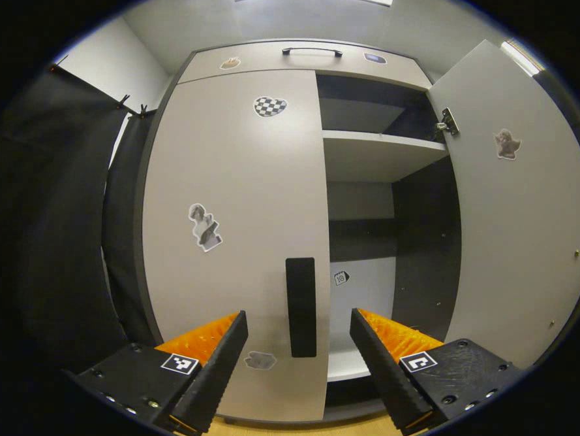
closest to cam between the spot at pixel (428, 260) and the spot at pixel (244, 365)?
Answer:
the spot at pixel (244, 365)
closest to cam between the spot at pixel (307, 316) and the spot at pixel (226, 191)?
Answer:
the spot at pixel (307, 316)
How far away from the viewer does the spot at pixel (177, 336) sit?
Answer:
23.0 cm
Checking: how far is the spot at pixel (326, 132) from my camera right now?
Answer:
28.0 cm
